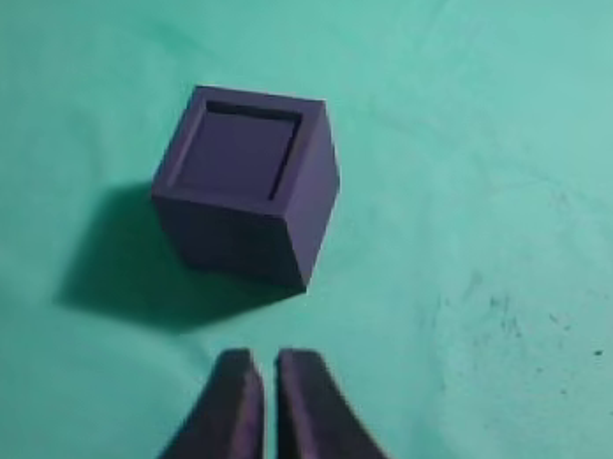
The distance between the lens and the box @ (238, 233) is 478mm.
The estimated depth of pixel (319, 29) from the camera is 637mm.
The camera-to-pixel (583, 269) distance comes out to 501mm.
